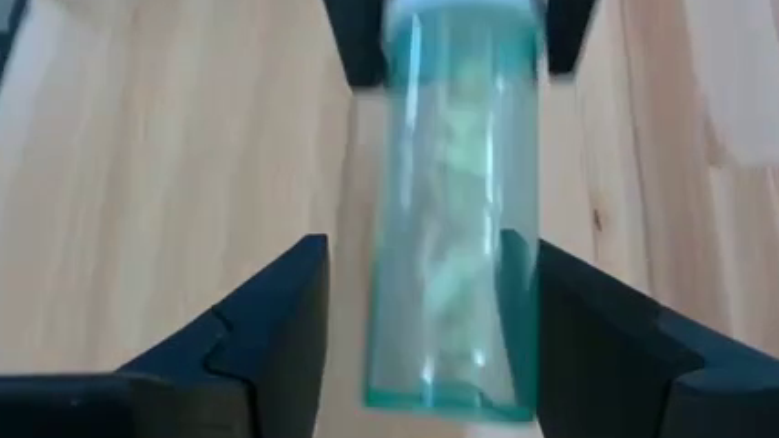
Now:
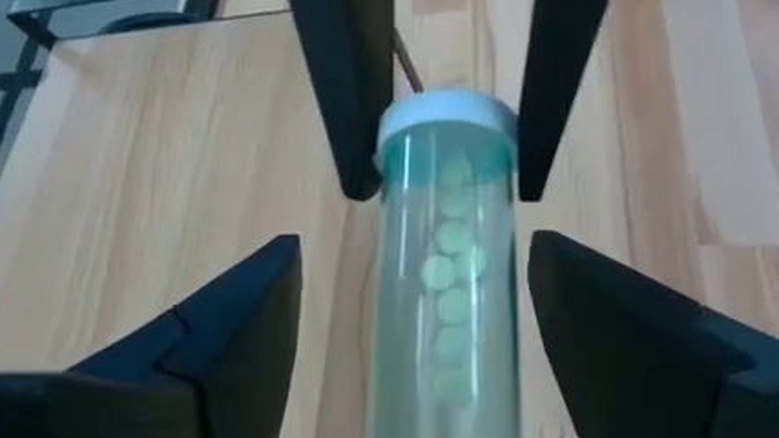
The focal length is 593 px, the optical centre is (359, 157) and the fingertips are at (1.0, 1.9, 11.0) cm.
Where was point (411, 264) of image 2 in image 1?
[418, 159]
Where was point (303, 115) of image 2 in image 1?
[298, 52]
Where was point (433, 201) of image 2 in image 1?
[445, 92]
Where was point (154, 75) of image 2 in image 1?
[142, 7]
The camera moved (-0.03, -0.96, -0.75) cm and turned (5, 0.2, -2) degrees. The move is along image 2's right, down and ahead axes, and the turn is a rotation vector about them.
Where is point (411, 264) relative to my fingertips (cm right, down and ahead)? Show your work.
Match in image 1: (418, 159)
Lens distortion: small
Corrected for the turn = (418, 159) rotated by (-5, -0.2, 2) degrees = (415, 213)
Disparity in y = 213 - 264 = -51 px
Pixels from centre = 213 - 157 = 56 px
Depth = (focal length · move down - pixels from centre · move ahead) / disparity = (593 · (-0.96) - 56 · (-0.75)) / (-51) = (-569.28 - (-42)) / (-51) = -527.28 / (-51) = 10.3 cm
Right of the camera = (x - centre x) · depth / focal length = (411 - 359) · 10.3 / 593 = 0.9 cm
Down from the camera = (y - centre y) · depth / focal length = (264 - 157) · 10.3 / 593 = 1.9 cm
From the fingertips = (right, down, depth) - fingertips = (0.9, 1.9, 10.3) - (1.0, 1.9, 11.0) = (-0.1, 0.0, -0.7) cm
Between the fingers? yes
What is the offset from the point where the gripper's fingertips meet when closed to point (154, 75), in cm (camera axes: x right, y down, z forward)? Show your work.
Match in image 1: (142, 7)
Lens distortion: small
Corrected for the turn = (142, 7) rotated by (-5, -0.2, 2) degrees = (148, 54)
Disparity in y = 54 - 75 = -21 px
Pixels from centre = 54 - 157 = -103 px
Depth = (focal length · move down - pixels from centre · move ahead) / disparity = (593 · (-0.96) - (-103) · (-0.75)) / (-21) = (-569.28 - 77.25) / (-21) = -646.53 / (-21) = 30.8 cm
Right of the camera = (x - centre x) · depth / focal length = (154 - 359) · 30.8 / 593 = -10.6 cm
Down from the camera = (y - centre y) · depth / focal length = (75 - 157) · 30.8 / 593 = -4.3 cm
From the fingertips = (right, down, depth) - fingertips = (-10.6, -4.3, 30.8) - (1.0, 1.9, 11.0) = (-11.6, -6.2, 19.8) cm
Between the fingers? no
